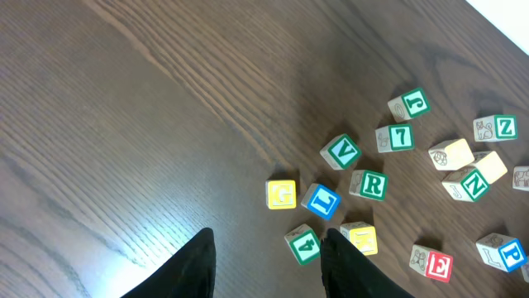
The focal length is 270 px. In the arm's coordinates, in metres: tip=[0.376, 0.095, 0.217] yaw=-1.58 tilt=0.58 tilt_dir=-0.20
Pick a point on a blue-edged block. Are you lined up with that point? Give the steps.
Blue-edged block: pixel (322, 199)
Going straight down, the gripper lands at: (242, 198)
Offset right in the image ~ 0.086 m
Offset up in the image ~ 0.001 m
Image right, in the arm's axes = (cos(yaw), sin(yaw)) = (cos(-1.58), sin(-1.58)) = (-0.009, -1.000)
Image up, in the arm's axes = (-sin(yaw), cos(yaw)) = (1.000, -0.009)
Move = offset right * image right + offset up * image up = 0.086 * (-0.009, -1.000) + 0.001 * (1.000, -0.009) = (0.000, -0.086) m
Goal = tip + move = (0.376, 0.095) + (0.000, -0.086) = (0.376, 0.009) m
Distance to move = sqrt(0.000**2 + (-0.086)**2) = 0.086 m
Lined up (within 0.02 m)? 0.086 >= 0.02, so no
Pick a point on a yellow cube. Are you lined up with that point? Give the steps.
Yellow cube: pixel (279, 187)
Going straight down, the gripper lands at: (242, 198)
Offset right in the image ~ 0.039 m
Offset up in the image ~ 0.014 m
Image right, in the arm's axes = (cos(yaw), sin(yaw)) = (cos(-1.58), sin(-1.58)) = (-0.009, -1.000)
Image up, in the arm's axes = (-sin(yaw), cos(yaw)) = (1.000, -0.009)
Move = offset right * image right + offset up * image up = 0.039 * (-0.009, -1.000) + 0.014 * (1.000, -0.009) = (0.014, -0.039) m
Goal = tip + move = (0.376, 0.095) + (0.014, -0.039) = (0.390, 0.056) m
Distance to move = sqrt(0.014**2 + (-0.039)**2) = 0.041 m
Lined up (within 0.02 m)? 0.041 >= 0.02, so no
